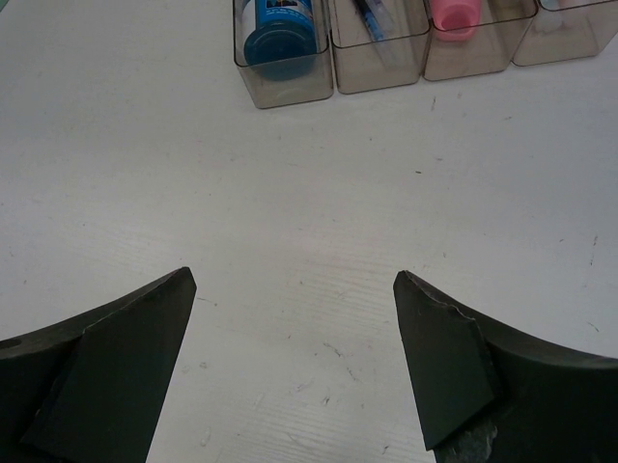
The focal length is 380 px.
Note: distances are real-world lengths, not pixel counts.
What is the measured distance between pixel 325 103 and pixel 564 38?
7.89 inches

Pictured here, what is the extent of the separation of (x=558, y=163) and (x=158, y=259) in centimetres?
34.3

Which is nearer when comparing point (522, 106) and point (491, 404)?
point (491, 404)

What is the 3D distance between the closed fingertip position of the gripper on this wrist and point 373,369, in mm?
162

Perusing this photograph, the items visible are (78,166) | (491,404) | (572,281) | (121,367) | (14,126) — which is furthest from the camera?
(14,126)

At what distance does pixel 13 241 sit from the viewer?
13.94 inches

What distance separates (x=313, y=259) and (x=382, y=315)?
0.230ft

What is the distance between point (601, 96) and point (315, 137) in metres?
0.243

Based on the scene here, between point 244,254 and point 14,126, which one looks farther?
point 14,126

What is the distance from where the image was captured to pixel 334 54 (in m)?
0.304

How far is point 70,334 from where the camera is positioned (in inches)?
3.24

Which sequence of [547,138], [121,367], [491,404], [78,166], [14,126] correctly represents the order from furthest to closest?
[14,126]
[78,166]
[547,138]
[121,367]
[491,404]

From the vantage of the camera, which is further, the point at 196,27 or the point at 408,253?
the point at 196,27

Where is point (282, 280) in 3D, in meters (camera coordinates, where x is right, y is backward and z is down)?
(-0.022, -0.308, 0.035)

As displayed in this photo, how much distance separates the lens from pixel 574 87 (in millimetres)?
320

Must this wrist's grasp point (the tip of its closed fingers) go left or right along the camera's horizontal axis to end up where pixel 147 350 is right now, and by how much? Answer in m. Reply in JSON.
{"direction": "left", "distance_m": 0.040}

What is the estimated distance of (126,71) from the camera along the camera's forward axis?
1.293ft

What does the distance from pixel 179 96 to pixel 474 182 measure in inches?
11.41

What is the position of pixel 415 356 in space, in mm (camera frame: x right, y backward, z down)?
(34, -122, 39)

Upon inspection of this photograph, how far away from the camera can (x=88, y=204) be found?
0.354 metres

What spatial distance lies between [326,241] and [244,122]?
142mm

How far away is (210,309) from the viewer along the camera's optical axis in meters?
0.309

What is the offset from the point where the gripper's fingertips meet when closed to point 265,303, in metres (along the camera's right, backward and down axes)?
(-0.029, -0.155, 0.037)

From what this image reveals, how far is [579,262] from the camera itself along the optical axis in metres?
0.280

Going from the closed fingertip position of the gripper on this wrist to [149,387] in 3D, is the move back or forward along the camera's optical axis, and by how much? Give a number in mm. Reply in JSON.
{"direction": "back", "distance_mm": 39}

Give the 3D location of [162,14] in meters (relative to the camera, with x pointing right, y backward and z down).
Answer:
(-0.161, -0.410, -0.244)

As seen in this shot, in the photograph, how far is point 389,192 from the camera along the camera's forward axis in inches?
12.47
